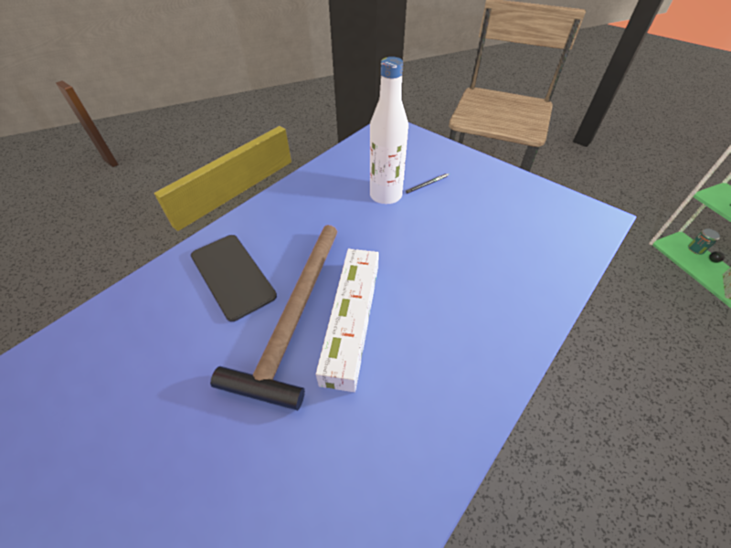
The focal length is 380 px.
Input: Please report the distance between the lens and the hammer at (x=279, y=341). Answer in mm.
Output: 482
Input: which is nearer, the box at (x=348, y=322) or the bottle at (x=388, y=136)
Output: box
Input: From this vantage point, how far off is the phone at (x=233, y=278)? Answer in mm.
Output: 569
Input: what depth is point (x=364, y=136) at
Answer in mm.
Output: 830
